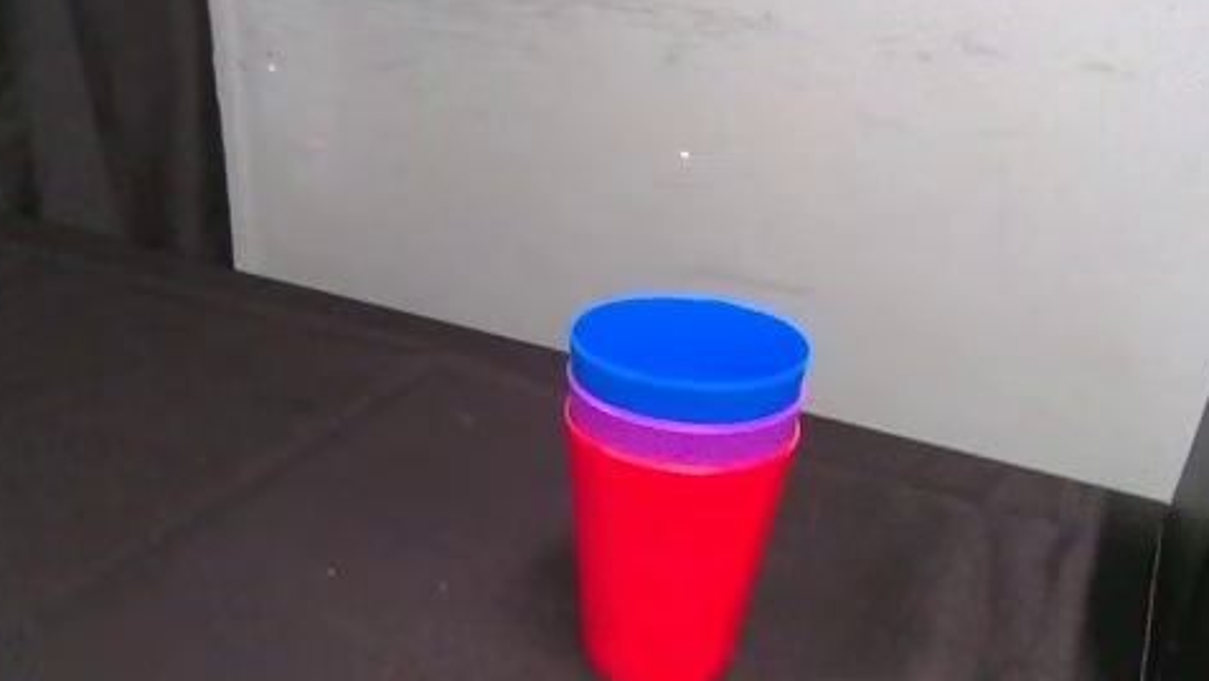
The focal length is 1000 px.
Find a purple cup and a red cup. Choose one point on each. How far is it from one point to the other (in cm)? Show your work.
Purple cup: at (697, 445), depth: about 24.6 cm
Red cup: at (669, 534), depth: about 25.8 cm
Gap in the image plane: about 2.4 cm
Depth gap = 25.8 - 24.6 = 1.2 cm
Total distance = sqrt(gap in the image plane^2 + depth gap^2) = sqrt(2.4^2 + 1.2^2) = 2.7 cm
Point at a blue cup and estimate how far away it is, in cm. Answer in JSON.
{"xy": [674, 351], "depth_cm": 29.1}
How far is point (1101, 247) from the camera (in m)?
0.635
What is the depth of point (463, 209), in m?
0.856
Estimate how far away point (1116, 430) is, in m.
0.672
